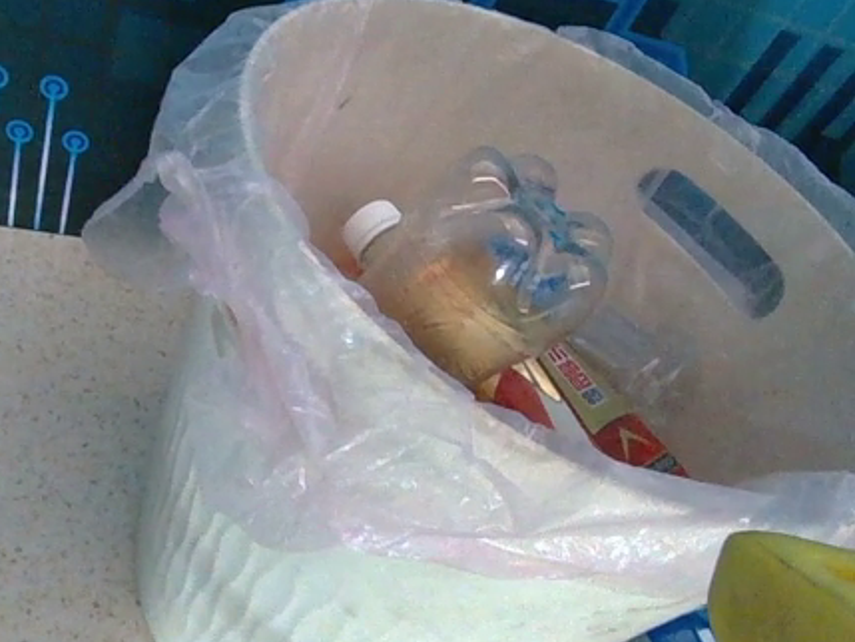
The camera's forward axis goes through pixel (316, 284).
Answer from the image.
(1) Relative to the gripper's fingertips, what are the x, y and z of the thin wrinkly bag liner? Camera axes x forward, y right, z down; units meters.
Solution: (0.086, 0.007, 0.003)
